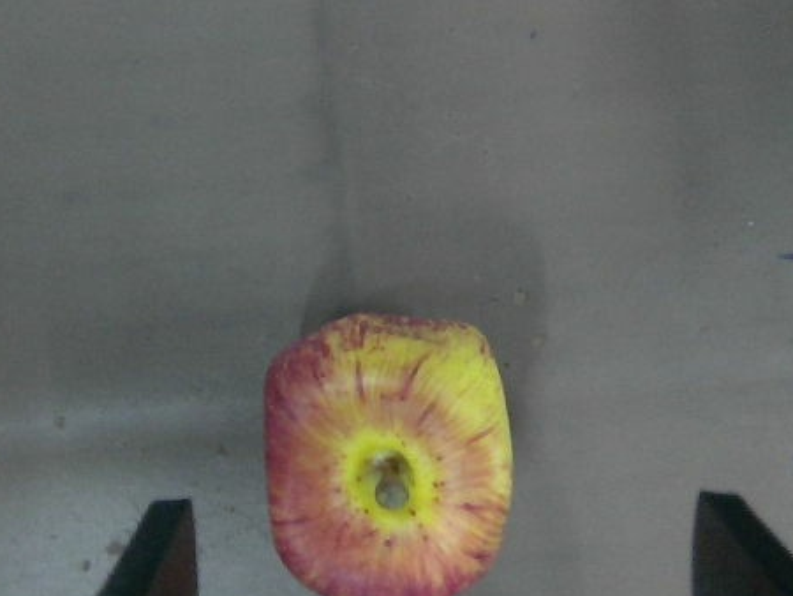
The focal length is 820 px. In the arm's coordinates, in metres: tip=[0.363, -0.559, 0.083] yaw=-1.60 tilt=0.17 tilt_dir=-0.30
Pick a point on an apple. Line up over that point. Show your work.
Apple: at (388, 443)
Spot straight below the gripper: (431, 496)
Gap right in the picture ≈ -0.009 m
Gap up in the picture ≈ 0.012 m
Picture right, in the arm's axes = (cos(yaw), sin(yaw)) = (cos(-1.60), sin(-1.60)) = (-0.029, -1.000)
Picture up, in the arm's axes = (-sin(yaw), cos(yaw)) = (1.000, -0.029)
Move = gap right × picture right + gap up × picture up = -0.009 × (-0.029, -1.000) + 0.012 × (1.000, -0.029) = (0.012, 0.009) m
Goal = tip + move = (0.363, -0.559) + (0.012, 0.009) = (0.375, -0.550) m
Length of the move = √(0.012² + 0.009²) = 0.015 m
Lined up already (within 0.02 m)? 0.015 < 0.02, so yes
